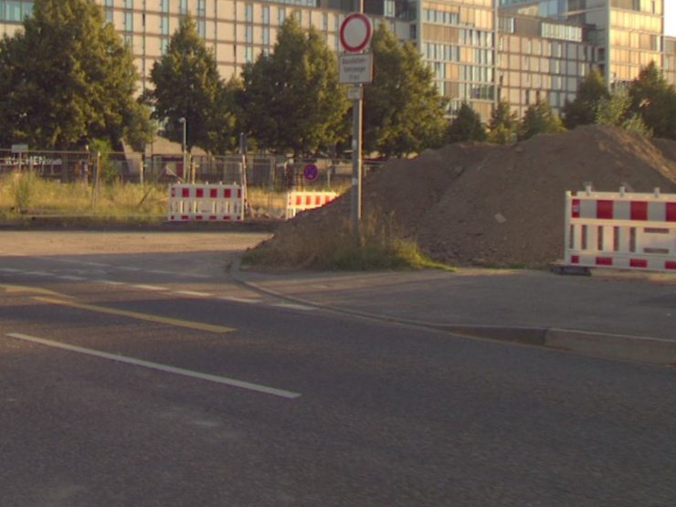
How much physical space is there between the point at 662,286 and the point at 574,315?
10.9 feet

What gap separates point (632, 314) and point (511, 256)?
249 inches

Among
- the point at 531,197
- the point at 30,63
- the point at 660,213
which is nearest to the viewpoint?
the point at 660,213

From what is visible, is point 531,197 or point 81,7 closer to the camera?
point 531,197

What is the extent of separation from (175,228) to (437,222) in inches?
374

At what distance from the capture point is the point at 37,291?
33.9ft

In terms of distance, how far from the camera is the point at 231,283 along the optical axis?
12.2 m

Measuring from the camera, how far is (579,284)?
11257mm

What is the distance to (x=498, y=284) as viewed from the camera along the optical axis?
37.5 ft

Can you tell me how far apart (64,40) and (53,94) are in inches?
134

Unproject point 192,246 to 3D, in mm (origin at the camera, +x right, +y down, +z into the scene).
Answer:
(-3212, -133, 20091)

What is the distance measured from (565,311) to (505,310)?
52 centimetres

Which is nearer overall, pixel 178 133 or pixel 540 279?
pixel 540 279

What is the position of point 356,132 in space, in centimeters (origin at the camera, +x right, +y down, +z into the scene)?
(140, -947, 7495)

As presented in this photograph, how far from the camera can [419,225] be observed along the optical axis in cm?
1670

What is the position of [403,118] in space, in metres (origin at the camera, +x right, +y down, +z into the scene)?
(5.03, -10.47, 74.13)

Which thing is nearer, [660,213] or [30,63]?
[660,213]

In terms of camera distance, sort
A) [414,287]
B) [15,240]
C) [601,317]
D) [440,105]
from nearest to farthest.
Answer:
1. [601,317]
2. [414,287]
3. [15,240]
4. [440,105]

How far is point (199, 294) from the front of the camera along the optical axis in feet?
35.0

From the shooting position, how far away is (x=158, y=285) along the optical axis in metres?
11.6

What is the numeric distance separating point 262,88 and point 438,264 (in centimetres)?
5660

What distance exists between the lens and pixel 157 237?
2279 centimetres

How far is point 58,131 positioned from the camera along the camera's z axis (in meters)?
54.3
